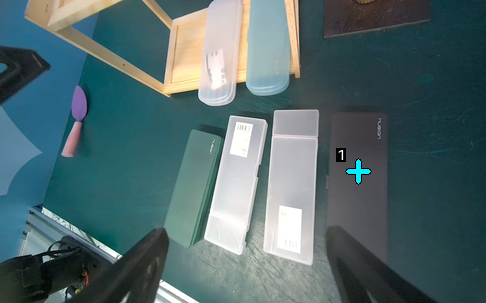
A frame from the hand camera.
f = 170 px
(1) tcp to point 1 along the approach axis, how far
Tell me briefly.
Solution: 0.137 m in the pointing direction.
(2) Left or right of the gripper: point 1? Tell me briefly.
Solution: Right, judging by the image.
